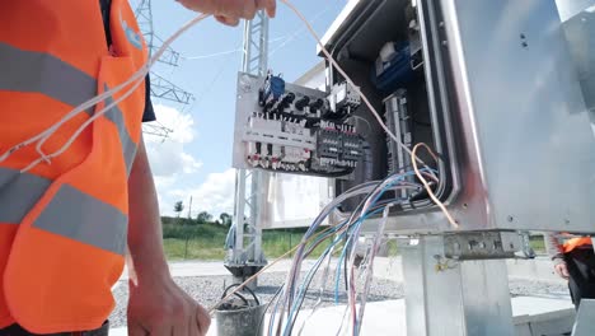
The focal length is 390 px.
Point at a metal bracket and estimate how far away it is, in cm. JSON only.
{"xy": [487, 246], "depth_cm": 90.8}
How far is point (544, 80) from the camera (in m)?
1.038
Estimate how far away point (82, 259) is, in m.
0.559
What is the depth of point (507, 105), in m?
0.954
